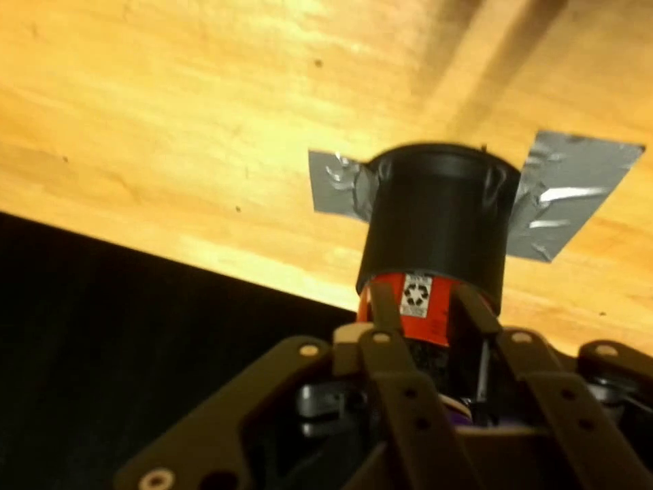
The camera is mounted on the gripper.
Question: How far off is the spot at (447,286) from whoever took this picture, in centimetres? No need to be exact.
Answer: I'd estimate 24cm.

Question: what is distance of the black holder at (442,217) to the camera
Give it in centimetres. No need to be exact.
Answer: It's about 25cm away.

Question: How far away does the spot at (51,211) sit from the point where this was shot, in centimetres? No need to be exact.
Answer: The depth is 47cm.

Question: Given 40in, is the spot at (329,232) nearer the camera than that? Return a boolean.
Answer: true

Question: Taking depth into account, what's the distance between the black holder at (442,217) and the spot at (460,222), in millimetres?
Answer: About 10mm apart.

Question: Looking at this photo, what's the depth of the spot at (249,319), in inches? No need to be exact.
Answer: Its depth is about 27in.

